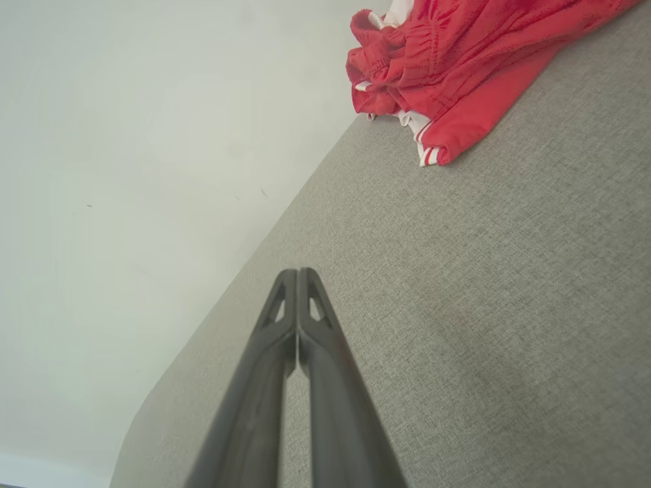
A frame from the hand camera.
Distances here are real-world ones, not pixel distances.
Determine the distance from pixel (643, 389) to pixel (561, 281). about 2.0 inches
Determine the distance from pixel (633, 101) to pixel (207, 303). about 27.0 inches
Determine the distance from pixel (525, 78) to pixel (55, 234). about 28.2 inches
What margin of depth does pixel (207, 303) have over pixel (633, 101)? about 20.7 inches
